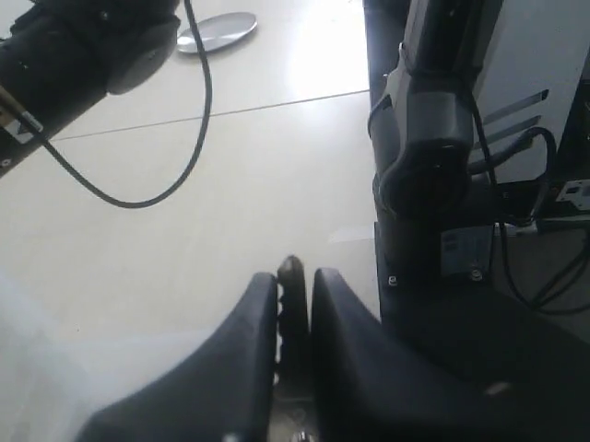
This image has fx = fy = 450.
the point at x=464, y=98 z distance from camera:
12 inches.
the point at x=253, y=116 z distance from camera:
30 inches.
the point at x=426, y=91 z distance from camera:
12 inches.
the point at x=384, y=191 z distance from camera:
13 inches.
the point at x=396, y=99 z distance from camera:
13 inches.
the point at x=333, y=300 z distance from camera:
4 inches.
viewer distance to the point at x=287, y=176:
24 inches.
